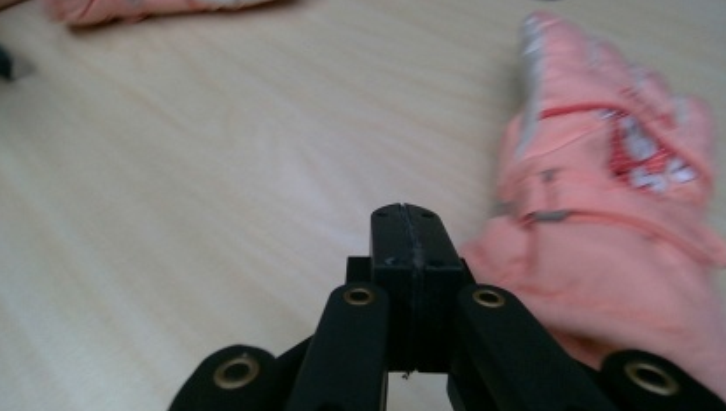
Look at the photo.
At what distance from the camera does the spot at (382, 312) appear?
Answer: About 6.6 cm from the camera.
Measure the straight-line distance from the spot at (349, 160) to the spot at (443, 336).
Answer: The distance is about 14.9 cm.
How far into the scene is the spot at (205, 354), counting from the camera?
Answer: 15.9 cm, roughly.
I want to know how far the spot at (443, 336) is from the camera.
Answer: Roughly 7.6 cm from the viewpoint.
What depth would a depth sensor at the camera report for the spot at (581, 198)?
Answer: I'd estimate 14.8 cm.
